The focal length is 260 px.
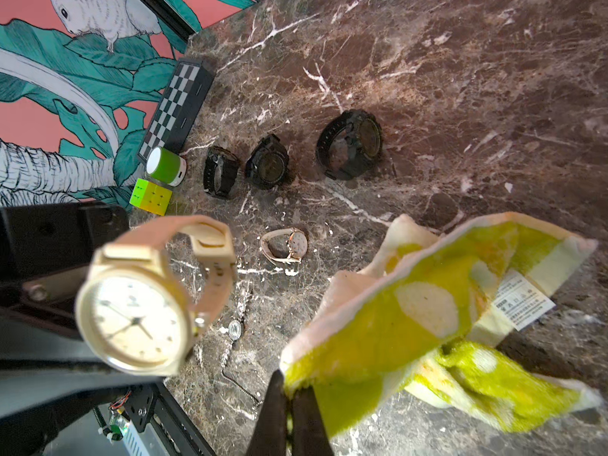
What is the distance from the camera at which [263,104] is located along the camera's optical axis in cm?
44.1

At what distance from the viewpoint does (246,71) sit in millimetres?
492

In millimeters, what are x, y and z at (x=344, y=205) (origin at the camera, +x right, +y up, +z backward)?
(47, 25, -313)

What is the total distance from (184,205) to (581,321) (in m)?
0.549

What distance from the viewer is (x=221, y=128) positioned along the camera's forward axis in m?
0.495

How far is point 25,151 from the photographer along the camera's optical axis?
1.630 feet

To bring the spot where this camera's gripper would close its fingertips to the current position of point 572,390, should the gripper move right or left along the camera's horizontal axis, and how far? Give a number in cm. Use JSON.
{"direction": "right", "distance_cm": 17.2}

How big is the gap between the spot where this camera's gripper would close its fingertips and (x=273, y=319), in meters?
0.243

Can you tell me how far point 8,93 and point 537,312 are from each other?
0.853 meters

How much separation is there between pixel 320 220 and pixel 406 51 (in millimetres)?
212

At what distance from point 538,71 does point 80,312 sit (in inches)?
13.98

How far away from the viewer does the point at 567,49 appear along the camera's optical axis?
237mm

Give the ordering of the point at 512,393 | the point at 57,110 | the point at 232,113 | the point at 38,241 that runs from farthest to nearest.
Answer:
the point at 57,110 → the point at 232,113 → the point at 512,393 → the point at 38,241

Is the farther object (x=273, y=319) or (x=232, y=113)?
(x=232, y=113)

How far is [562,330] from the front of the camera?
0.642ft

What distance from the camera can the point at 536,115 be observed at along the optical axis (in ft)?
0.775

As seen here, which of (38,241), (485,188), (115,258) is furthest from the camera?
(485,188)

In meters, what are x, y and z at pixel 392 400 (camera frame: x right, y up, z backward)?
(0.080, -0.147, -0.237)

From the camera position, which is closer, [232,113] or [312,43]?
[312,43]

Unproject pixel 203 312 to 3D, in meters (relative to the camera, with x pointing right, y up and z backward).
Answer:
(-0.044, -0.034, -0.107)

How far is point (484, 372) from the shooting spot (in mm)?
181

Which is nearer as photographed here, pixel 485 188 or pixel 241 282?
pixel 485 188

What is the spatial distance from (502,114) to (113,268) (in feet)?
1.031

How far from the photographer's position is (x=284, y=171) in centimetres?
36.2

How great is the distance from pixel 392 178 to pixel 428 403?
202 mm

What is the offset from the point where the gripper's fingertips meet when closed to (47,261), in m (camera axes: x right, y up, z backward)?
(-0.113, 0.038, -0.015)

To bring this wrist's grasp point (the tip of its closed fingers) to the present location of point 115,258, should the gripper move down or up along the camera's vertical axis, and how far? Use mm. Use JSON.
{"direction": "up", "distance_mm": 45}
